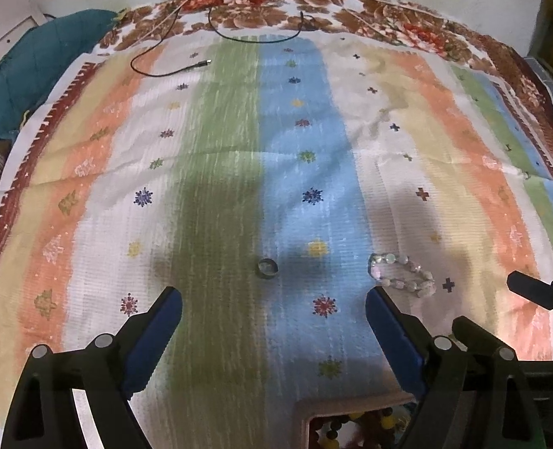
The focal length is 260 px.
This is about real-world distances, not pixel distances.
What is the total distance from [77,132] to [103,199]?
0.198 meters

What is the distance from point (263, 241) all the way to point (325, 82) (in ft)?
1.002

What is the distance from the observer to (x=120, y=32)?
48.2 cm

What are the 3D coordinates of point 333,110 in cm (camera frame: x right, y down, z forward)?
(8.4, -16.7, 34.4)

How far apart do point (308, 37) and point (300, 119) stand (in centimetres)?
32.2

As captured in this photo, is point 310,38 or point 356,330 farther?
point 310,38

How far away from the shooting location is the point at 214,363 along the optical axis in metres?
0.189

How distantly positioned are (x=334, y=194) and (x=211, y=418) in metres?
0.255

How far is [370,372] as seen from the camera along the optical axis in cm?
19.4

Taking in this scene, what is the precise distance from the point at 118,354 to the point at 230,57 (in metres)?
0.501

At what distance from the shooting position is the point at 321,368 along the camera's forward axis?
0.196 metres

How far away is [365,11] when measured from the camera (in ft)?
1.744

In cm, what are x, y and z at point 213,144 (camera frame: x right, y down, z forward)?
(-8.0, -10.2, 30.6)

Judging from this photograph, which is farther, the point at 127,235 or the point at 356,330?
the point at 127,235

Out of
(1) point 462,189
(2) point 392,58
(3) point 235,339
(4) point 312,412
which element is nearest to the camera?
(4) point 312,412

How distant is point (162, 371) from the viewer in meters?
0.180

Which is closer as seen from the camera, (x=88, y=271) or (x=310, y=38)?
(x=88, y=271)

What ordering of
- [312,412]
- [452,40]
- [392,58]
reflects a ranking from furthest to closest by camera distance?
[452,40] → [392,58] → [312,412]

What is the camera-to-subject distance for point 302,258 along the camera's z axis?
243mm

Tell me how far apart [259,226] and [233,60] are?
0.348m

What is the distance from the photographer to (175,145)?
0.304 meters

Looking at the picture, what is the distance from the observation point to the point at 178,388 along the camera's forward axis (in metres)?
0.175

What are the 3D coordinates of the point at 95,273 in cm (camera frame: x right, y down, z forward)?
(-19.1, 5.2, 21.8)
